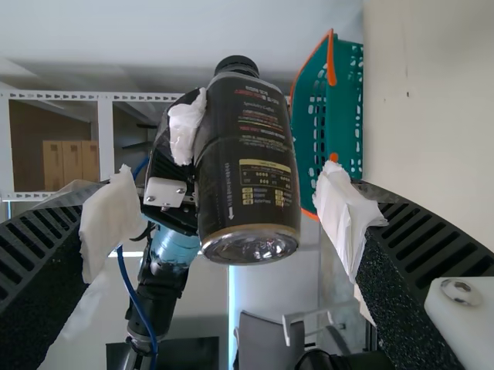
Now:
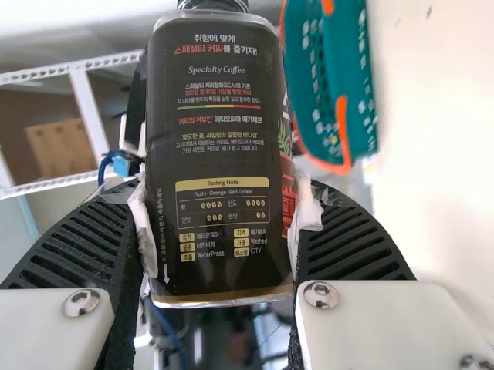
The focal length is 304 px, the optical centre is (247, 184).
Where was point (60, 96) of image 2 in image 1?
[78, 121]
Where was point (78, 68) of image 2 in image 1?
[107, 97]
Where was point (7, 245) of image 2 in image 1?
out of view
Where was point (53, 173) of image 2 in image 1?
[55, 187]
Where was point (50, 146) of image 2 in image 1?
[60, 162]
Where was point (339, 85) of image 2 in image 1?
[333, 143]
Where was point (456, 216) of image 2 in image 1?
hidden
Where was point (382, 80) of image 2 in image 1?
[370, 145]
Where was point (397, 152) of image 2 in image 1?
hidden
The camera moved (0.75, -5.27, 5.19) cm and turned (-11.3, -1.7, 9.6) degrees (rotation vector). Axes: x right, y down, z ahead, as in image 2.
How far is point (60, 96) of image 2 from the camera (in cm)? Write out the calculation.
In image 1: (78, 121)
Lens distortion: small
Corrected for the turn = (78, 121) rotated by (11.3, 1.7, -9.6) degrees = (68, 87)
Disparity in y = 87 - 96 = -9 px, too small to triangulate
Depth ≈ 133.5 cm
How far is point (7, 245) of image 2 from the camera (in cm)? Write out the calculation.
In image 1: out of view, so can't triangulate
Depth ≈ 198.9 cm
